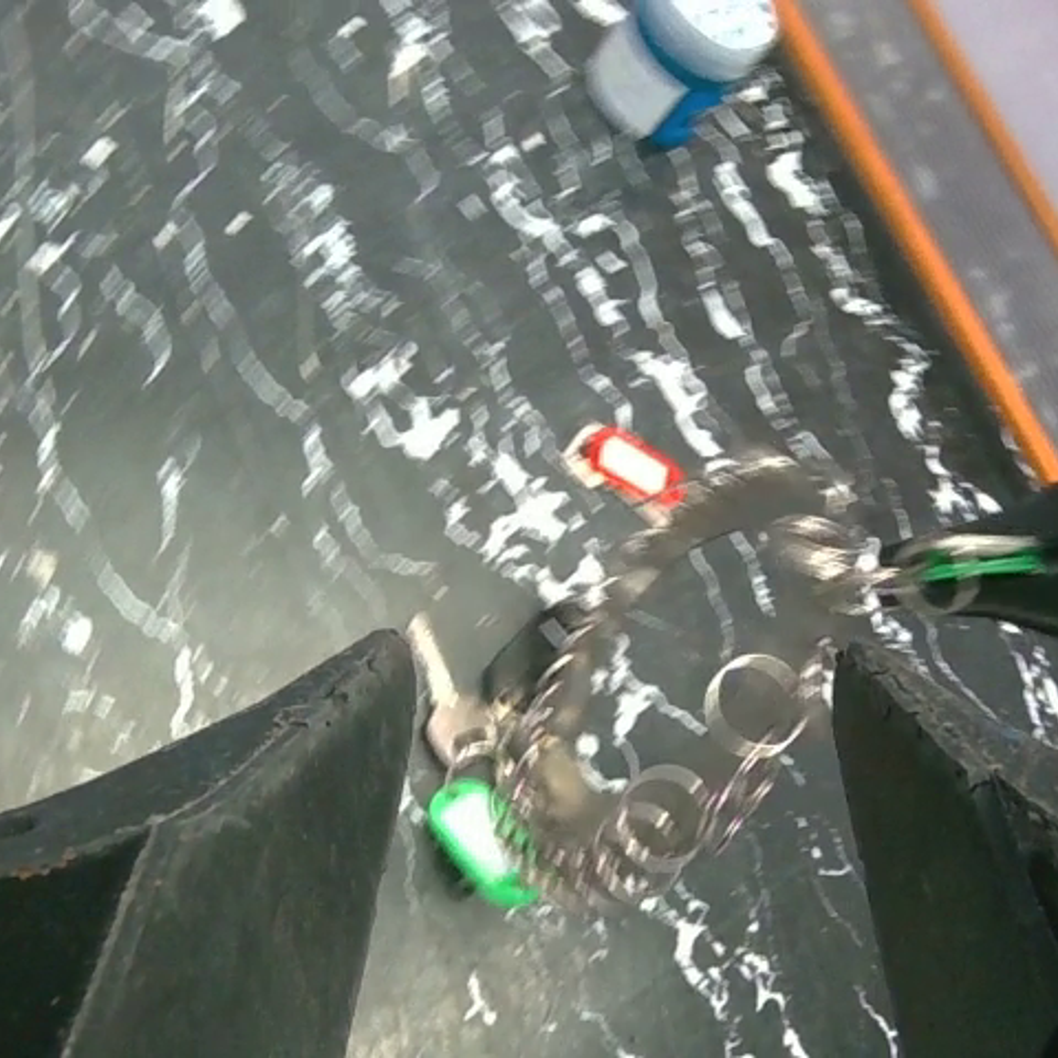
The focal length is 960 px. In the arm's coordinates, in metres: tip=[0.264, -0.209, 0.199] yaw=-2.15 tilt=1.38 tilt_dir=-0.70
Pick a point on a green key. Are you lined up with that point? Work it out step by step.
Green key: at (461, 814)
Where the gripper would land if it went straight down: (304, 822)
Gap right in the image ≈ 0.045 m
Gap up in the image ≈ 0.006 m
Image right, in the arm's axes = (cos(yaw), sin(yaw)) = (cos(-2.15), sin(-2.15)) = (-0.547, -0.837)
Image up, in the arm's axes = (-sin(yaw), cos(yaw)) = (0.837, -0.547)
Move = gap right * image right + gap up * image up = 0.045 * (-0.547, -0.837) + 0.006 * (0.837, -0.547) = (-0.020, -0.041) m
Target = tip + move = (0.264, -0.209) + (-0.020, -0.041) = (0.244, -0.250) m
Distance to move = sqrt((-0.020)^2 + (-0.041)^2) = 0.046 m
Lined up (within 0.02 m)? 0.046 >= 0.02, so no
